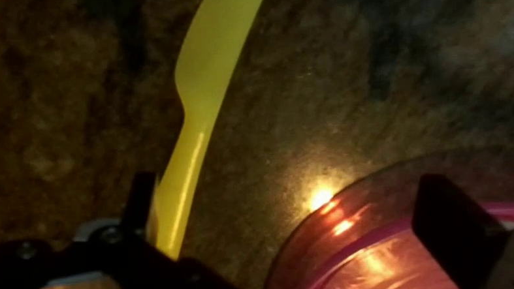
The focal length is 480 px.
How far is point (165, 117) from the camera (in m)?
0.204
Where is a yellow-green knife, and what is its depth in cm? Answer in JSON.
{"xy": [213, 45], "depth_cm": 18.8}
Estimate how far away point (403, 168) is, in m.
0.201
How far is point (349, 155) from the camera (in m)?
0.202
